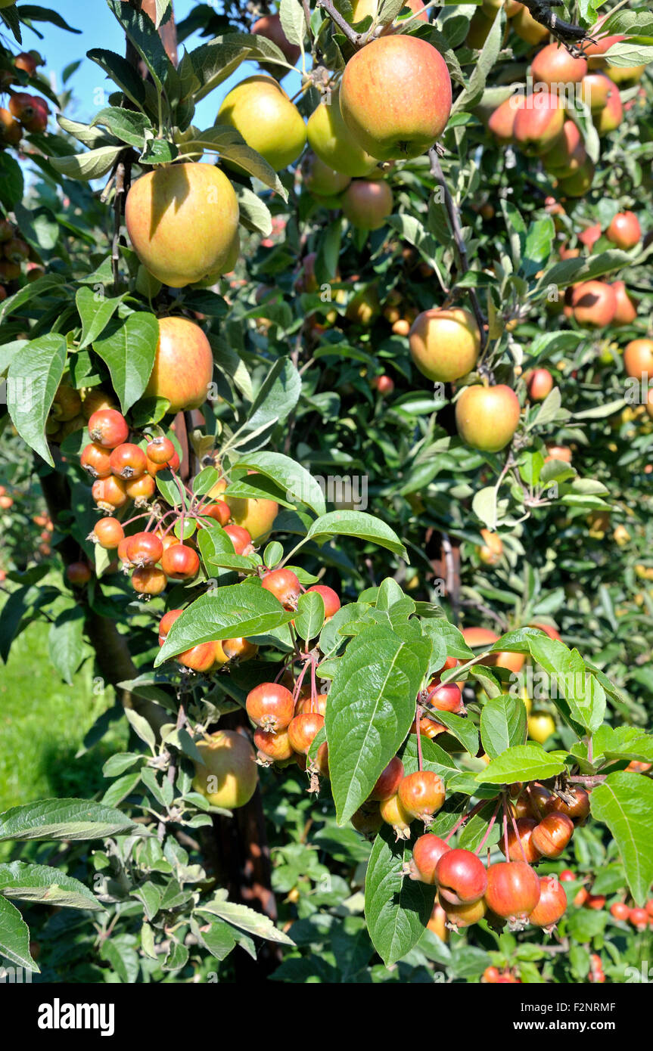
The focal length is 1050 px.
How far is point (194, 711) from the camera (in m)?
0.783
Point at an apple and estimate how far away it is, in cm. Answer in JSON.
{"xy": [396, 97], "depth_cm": 61.9}
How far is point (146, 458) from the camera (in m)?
0.682
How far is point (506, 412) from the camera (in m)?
0.912
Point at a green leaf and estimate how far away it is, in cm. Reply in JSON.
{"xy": [370, 711], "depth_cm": 49.9}
